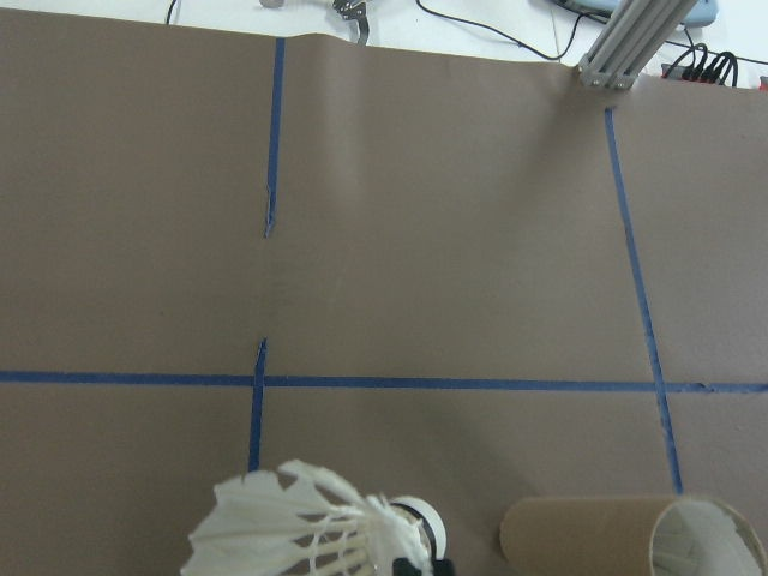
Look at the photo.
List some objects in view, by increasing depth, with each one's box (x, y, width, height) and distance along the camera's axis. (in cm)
1. brown cardboard tube: [500, 497, 267, 79]; 42.1 cm
2. black cable: [715, 52, 23, 36]; 78.5 cm

